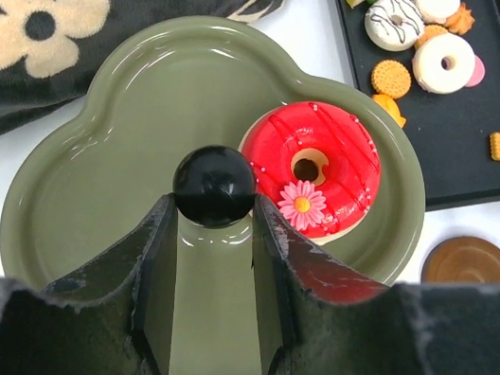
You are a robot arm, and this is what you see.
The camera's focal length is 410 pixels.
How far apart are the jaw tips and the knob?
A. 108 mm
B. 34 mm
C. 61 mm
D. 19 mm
D.
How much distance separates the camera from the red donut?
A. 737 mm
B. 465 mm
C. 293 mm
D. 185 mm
D.
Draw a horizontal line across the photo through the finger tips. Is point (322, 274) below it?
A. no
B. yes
B.
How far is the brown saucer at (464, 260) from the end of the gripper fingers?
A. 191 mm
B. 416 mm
B.
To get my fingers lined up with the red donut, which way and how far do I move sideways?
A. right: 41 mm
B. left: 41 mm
A.
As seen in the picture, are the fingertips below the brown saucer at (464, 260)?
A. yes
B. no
B.
